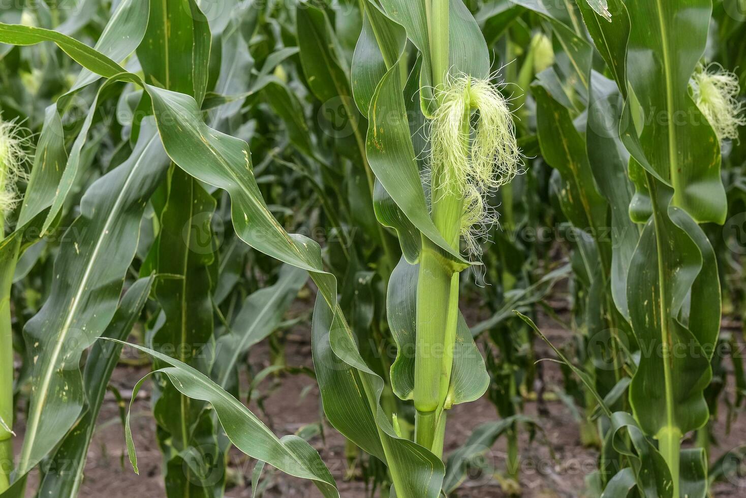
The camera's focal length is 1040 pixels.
the green corn leaf near x=84, y=295 z-depth (cm): 104.9
